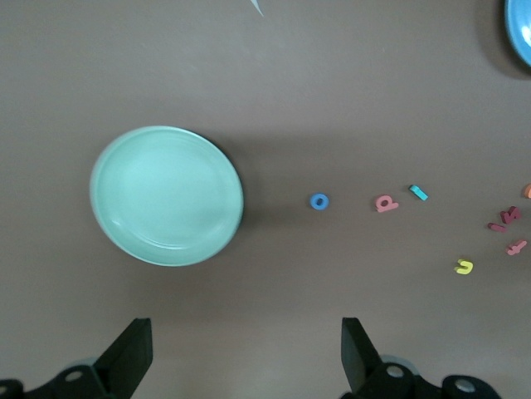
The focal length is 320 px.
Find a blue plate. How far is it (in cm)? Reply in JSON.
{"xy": [167, 193], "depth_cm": 45.1}
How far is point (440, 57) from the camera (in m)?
0.43
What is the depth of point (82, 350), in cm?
53.1
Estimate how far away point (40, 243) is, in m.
0.47
